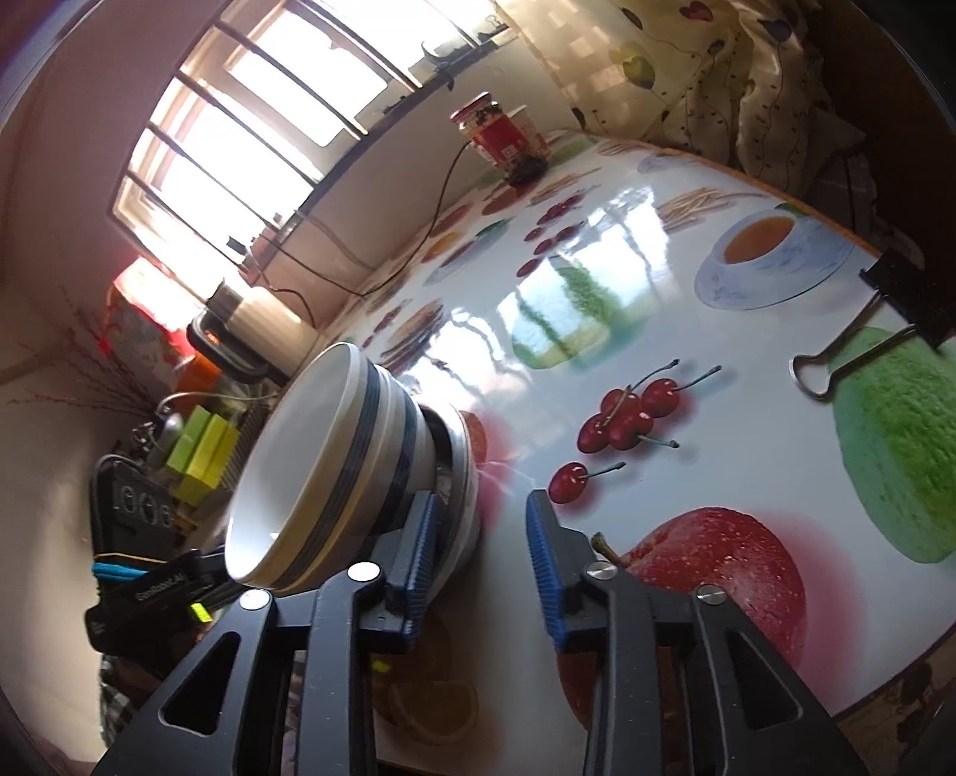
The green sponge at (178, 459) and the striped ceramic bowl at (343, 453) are 727 millimeters apart.
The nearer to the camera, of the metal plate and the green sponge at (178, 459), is the metal plate.
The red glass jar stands 118 millimeters high.
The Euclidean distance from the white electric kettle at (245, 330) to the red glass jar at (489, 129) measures 500 millimeters.
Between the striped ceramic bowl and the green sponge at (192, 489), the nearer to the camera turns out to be the striped ceramic bowl.
